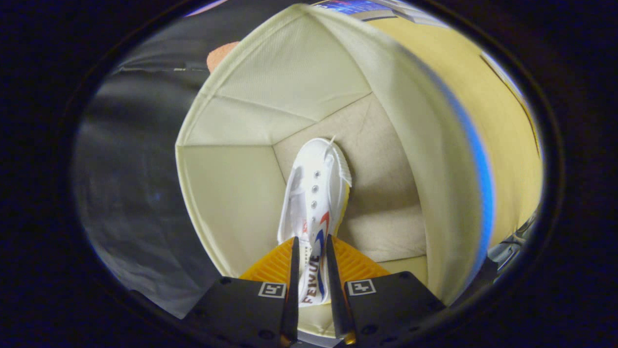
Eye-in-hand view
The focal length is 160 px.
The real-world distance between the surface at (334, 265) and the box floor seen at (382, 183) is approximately 5.2 in.
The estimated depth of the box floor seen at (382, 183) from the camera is 7.2 in.
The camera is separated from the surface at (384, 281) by 2.4 in.
